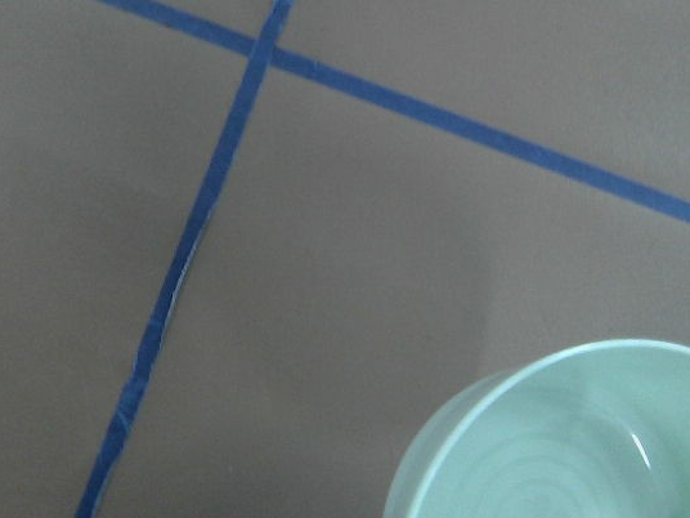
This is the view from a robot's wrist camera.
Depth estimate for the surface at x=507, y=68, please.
approximately 31.0 centimetres
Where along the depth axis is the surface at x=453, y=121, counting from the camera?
approximately 30.4 centimetres
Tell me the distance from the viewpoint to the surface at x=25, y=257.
approximately 28.7 centimetres
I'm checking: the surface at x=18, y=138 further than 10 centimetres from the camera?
yes
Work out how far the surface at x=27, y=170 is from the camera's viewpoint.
approximately 29.2 centimetres
